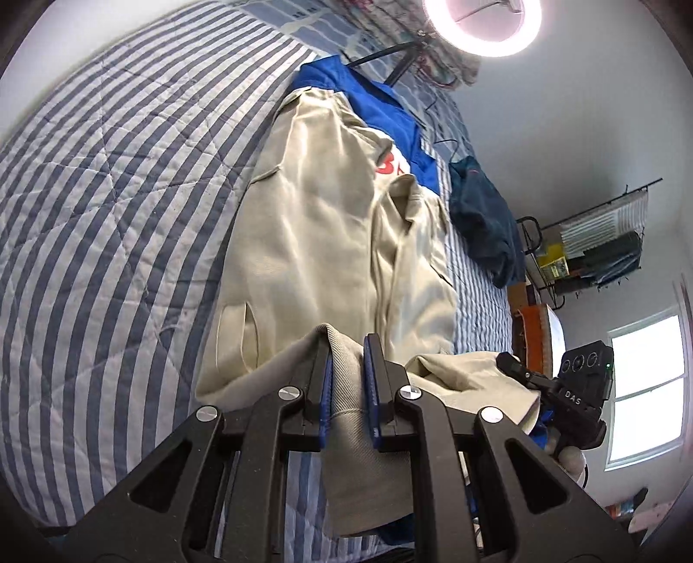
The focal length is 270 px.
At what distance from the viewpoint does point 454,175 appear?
2.011 ft

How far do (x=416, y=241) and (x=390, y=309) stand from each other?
11.1 cm

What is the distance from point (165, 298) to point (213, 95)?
0.735ft

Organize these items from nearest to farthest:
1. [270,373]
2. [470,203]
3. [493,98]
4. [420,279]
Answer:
[270,373] → [420,279] → [470,203] → [493,98]

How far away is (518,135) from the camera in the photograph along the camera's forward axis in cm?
145.0

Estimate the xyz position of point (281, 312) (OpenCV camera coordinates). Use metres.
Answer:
(-0.047, 0.027, 0.186)

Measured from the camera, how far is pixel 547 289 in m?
2.663

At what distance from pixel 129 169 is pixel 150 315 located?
0.396 ft

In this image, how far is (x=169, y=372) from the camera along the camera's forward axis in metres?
0.148

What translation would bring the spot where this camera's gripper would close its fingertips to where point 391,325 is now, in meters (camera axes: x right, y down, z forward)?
(0.046, 0.017, 0.133)

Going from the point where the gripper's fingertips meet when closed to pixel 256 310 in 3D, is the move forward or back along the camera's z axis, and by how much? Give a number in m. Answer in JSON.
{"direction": "forward", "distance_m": 0.039}

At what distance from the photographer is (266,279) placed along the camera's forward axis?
18.1cm

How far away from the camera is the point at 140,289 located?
0.488 feet

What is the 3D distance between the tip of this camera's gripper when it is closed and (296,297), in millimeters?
82

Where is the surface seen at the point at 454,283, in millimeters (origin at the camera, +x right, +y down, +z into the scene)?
(193, 18, 450)

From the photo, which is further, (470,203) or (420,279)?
(470,203)

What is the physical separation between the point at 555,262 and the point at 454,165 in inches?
95.06

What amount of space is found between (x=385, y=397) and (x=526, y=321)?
225.3 centimetres

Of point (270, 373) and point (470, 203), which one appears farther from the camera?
point (470, 203)

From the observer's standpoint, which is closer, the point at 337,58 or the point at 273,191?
the point at 273,191

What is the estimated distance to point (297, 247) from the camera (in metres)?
0.214

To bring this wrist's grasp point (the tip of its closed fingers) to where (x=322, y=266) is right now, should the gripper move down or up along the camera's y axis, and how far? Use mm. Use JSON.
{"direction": "up", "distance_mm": 41}

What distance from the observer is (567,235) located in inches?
73.17

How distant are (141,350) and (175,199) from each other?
12.0cm

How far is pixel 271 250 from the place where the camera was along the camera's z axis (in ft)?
0.625

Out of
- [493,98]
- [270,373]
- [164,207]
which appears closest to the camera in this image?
[270,373]

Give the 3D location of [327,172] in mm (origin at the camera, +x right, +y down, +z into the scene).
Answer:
(-19, -96, 243)
